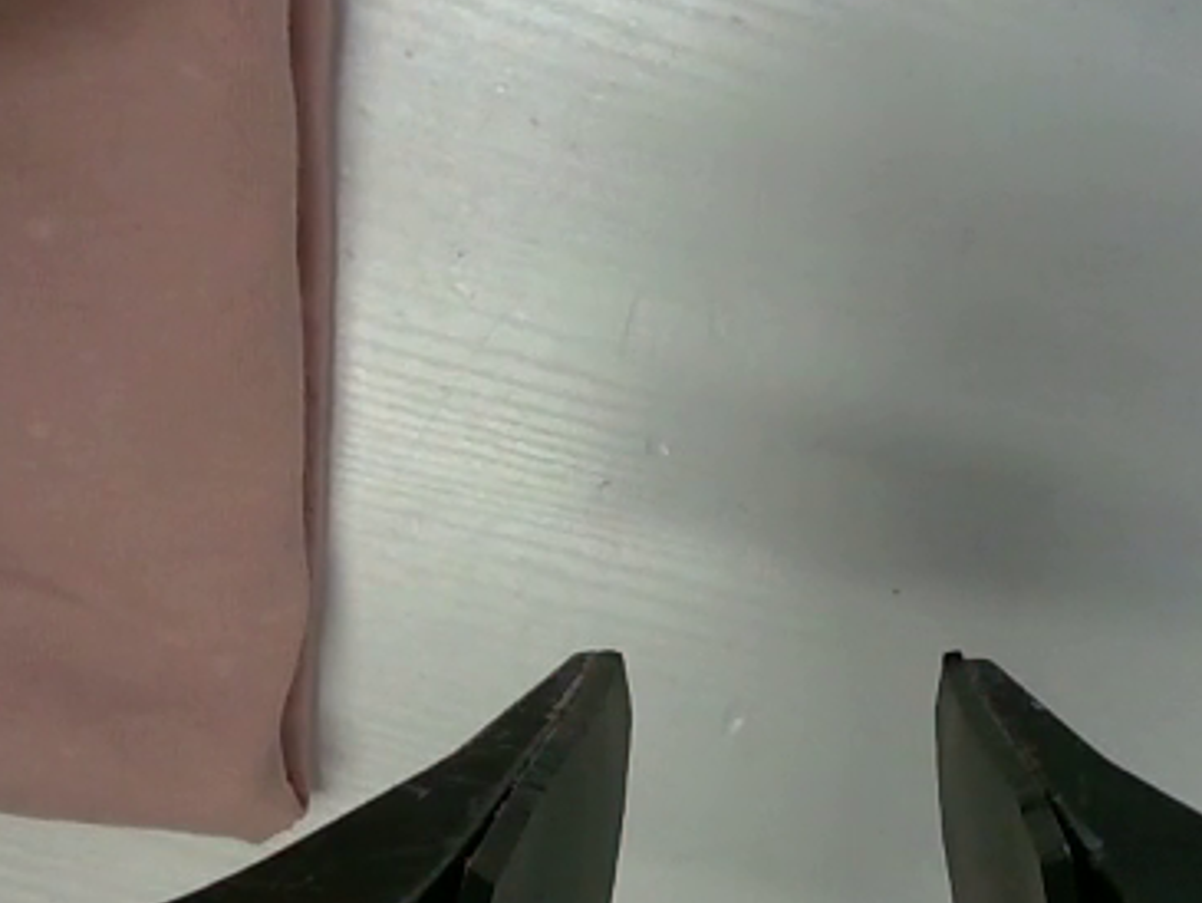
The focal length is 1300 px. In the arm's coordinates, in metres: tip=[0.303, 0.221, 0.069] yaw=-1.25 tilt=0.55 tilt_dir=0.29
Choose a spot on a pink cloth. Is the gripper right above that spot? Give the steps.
Pink cloth: pixel (37, 229)
Where the gripper would land: (774, 505)
Offset right in the picture ≈ -0.111 m
Offset up in the picture ≈ 0.046 m
Picture right, in the arm's axes = (cos(yaw), sin(yaw)) = (cos(-1.25), sin(-1.25)) = (0.315, -0.949)
Picture up, in the arm's axes = (-sin(yaw), cos(yaw)) = (0.949, 0.315)
Move = offset right * picture right + offset up * picture up = -0.111 * (0.315, -0.949) + 0.046 * (0.949, 0.315) = (0.009, 0.120) m
New position = tip + move = (0.303, 0.221) + (0.009, 0.120) = (0.312, 0.341) m
Distance to move = sqrt(0.009^2 + 0.120^2) = 0.120 m
Lined up (within 0.02 m)? 0.120 >= 0.02, so no
